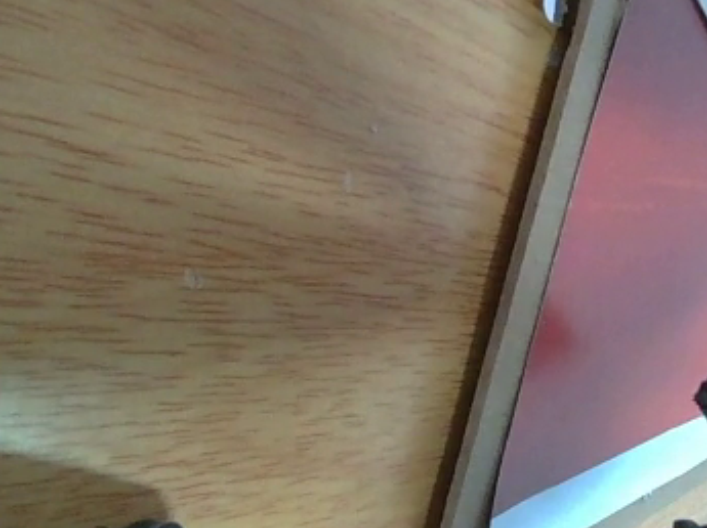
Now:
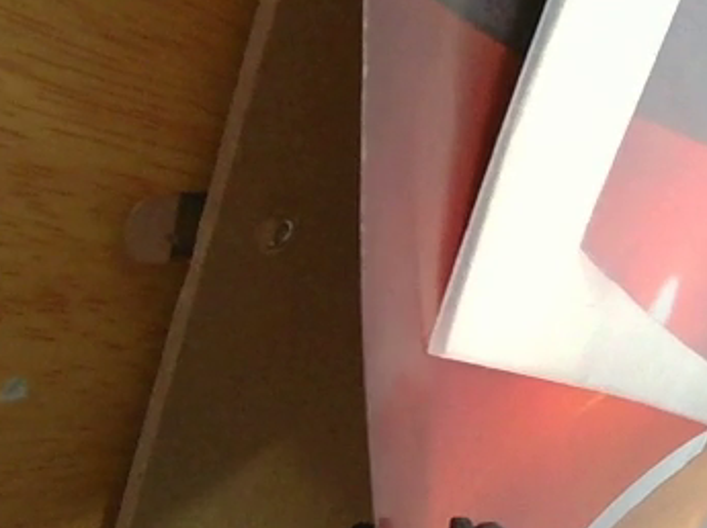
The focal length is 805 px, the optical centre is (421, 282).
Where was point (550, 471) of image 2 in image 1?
out of view
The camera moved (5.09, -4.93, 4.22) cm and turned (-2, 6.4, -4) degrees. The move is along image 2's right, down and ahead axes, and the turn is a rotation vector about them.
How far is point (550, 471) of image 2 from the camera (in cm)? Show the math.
In image 1: out of view, so can't triangulate
Estimated depth ≈ 23.7 cm
